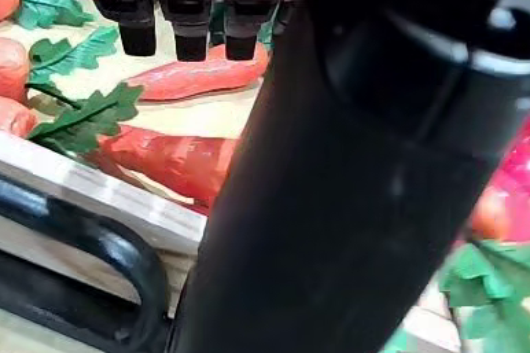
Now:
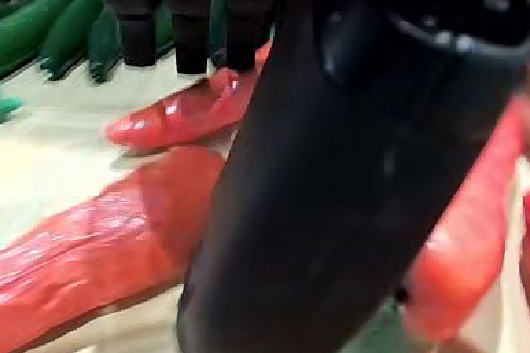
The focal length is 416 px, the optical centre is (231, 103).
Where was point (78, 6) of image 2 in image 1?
out of view
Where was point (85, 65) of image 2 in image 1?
hidden
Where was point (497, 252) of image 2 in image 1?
hidden
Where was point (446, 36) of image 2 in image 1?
on the gripper
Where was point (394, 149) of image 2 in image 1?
on the gripper
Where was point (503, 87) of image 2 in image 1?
on the gripper
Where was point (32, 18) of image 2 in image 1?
out of view
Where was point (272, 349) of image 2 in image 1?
on the gripper
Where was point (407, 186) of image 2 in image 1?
on the gripper
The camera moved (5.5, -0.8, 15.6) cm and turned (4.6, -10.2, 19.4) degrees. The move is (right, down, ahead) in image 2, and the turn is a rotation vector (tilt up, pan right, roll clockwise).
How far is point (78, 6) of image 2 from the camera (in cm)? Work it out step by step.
In image 1: out of view, so can't triangulate
Estimated depth ≈ 31.5 cm
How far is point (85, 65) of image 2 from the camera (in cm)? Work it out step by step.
In image 1: hidden, so can't triangulate
Estimated depth ≈ 28.1 cm
